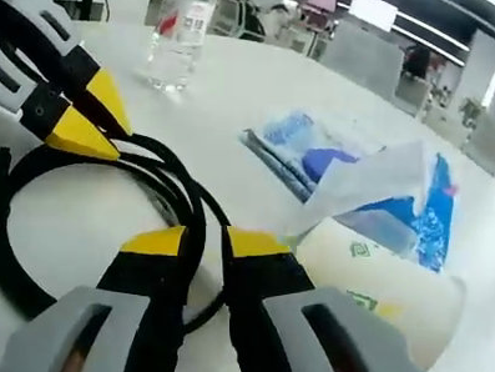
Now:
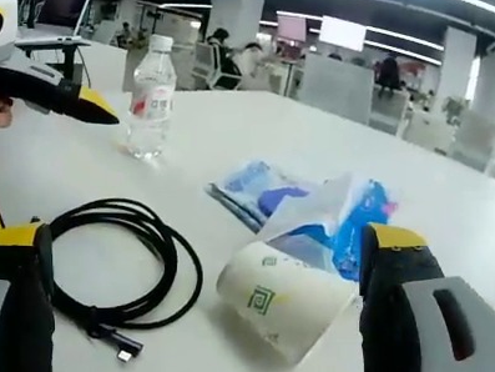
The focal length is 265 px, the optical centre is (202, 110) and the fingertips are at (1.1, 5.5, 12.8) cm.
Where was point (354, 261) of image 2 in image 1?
[437, 250]
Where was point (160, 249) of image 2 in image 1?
[180, 212]
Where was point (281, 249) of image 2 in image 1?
[352, 227]
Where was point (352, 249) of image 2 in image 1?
[431, 234]
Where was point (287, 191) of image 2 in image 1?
[333, 153]
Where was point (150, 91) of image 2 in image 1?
[184, 7]
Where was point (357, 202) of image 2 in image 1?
[431, 178]
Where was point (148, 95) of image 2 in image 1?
[182, 11]
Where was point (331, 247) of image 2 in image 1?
[417, 231]
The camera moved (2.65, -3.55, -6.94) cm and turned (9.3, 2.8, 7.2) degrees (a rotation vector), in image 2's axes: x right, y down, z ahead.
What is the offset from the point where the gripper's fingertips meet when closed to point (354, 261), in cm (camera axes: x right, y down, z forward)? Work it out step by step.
Match in image 1: (437, 250)
Lens distortion: too large to triangulate
Depth ≈ 17.3 cm
Right of the camera ≈ 13.1 cm
Down from the camera ≈ 13.0 cm
Offset = (right, down, depth) - fingertips = (13.1, 13.0, 17.3) - (1.1, 5.5, 12.8) = (12.0, 7.5, 4.5) cm
If I closed now, would that point be between the fingertips? no
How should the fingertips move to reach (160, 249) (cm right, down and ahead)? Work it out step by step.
Match in image 1: (180, 212)
Lens distortion: too large to triangulate
Depth ≈ 20.6 cm
Right of the camera ≈ -3.7 cm
Down from the camera ≈ 12.1 cm
Offset = (right, down, depth) - fingertips = (-3.7, 12.1, 20.6) - (1.1, 5.5, 12.8) = (-4.8, 6.6, 7.8) cm
If I closed now, would that point be between the fingertips? no
